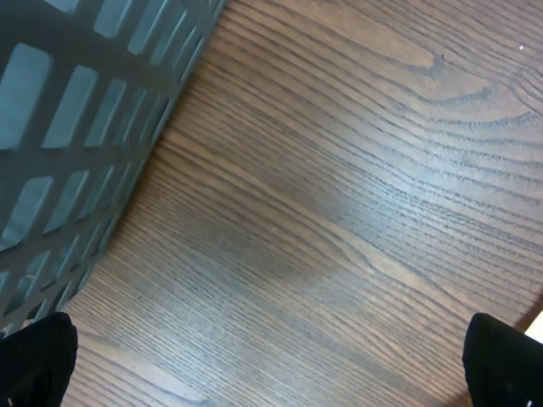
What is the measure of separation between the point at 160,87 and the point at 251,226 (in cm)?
10.7

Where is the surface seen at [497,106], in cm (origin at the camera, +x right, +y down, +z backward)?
(14.2, -6.1, -23.1)

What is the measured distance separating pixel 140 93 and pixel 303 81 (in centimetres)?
10.8

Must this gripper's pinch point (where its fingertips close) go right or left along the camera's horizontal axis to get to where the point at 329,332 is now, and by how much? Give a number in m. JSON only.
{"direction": "right", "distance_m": 0.043}

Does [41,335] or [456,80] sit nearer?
[41,335]

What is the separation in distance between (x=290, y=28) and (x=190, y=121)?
0.289ft

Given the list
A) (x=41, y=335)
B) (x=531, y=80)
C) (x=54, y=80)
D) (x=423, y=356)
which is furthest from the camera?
(x=423, y=356)

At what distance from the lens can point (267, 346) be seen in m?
0.263

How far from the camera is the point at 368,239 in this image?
0.812 feet

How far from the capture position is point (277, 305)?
0.258m

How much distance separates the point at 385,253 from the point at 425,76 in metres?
0.117

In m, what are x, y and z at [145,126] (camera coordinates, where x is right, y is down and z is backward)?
(-0.071, -0.044, -0.205)

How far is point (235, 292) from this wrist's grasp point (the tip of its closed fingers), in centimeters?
16.8

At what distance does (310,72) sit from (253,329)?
18.0cm

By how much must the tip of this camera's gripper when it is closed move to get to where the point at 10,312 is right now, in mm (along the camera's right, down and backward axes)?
(-106, 11, -54)

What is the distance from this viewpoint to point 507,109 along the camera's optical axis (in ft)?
0.758

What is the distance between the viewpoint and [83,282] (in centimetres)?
24.2

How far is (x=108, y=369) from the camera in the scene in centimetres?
27.5

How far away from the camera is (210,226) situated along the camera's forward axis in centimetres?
25.5

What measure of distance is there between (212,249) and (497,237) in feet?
0.624

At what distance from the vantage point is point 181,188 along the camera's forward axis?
0.830ft

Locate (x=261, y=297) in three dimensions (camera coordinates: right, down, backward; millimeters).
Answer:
(-7, 66, -258)

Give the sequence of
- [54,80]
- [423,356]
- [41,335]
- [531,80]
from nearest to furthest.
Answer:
[41,335] < [54,80] < [531,80] < [423,356]

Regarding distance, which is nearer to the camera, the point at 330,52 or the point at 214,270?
the point at 330,52

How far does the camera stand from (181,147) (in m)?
0.249

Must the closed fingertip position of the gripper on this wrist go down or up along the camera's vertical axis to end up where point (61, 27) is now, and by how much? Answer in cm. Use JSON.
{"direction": "up", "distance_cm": 8.2}
